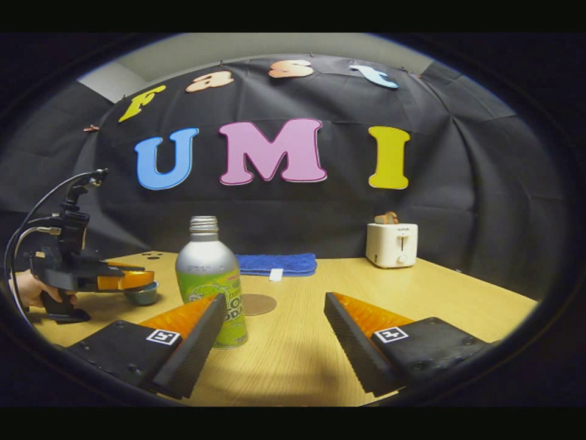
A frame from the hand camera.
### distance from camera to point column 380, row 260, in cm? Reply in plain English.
Point column 380, row 260 is at a depth of 53.1 cm.

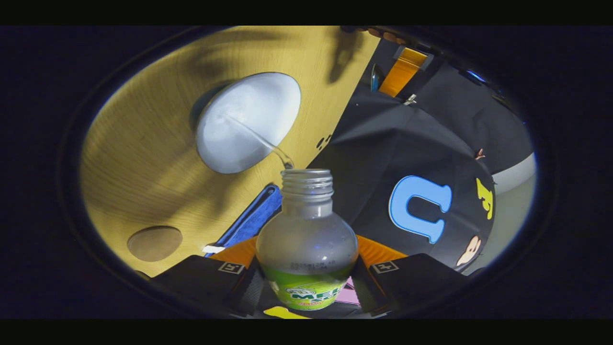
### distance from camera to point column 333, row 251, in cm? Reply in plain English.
Point column 333, row 251 is at a depth of 8.2 cm.

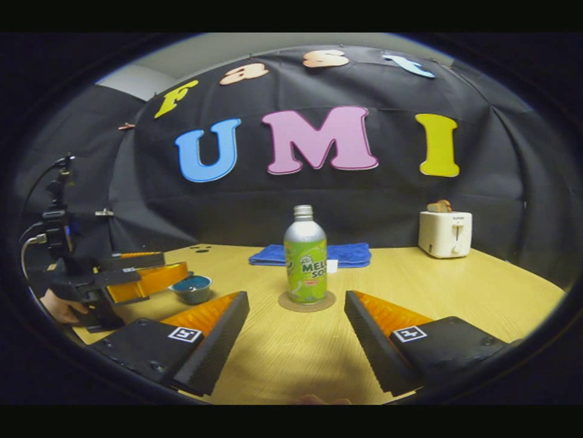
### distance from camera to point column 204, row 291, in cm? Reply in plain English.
Point column 204, row 291 is at a depth of 30.2 cm.

